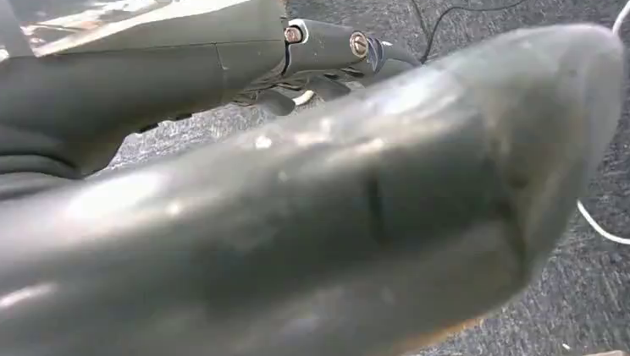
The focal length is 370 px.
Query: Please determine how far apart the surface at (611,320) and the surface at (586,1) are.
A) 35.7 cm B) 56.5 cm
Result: B
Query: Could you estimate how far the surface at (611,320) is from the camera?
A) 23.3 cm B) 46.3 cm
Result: B
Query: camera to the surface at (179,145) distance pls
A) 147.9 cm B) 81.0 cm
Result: B
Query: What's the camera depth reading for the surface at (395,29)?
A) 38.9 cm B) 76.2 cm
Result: B
